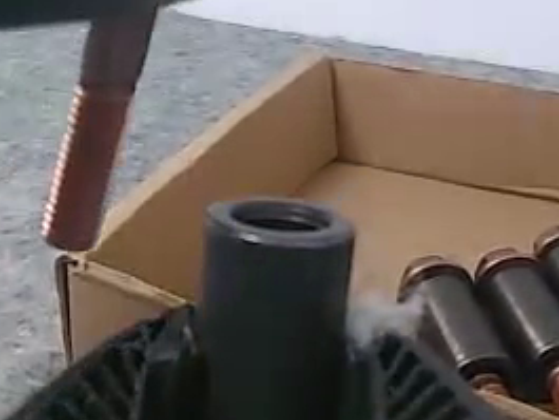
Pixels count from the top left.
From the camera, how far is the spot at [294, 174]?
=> 39.0 centimeters
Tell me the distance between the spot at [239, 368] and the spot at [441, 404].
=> 2.6 centimeters
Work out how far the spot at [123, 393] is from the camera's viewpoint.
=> 11.1 centimeters
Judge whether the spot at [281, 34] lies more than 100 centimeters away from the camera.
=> no
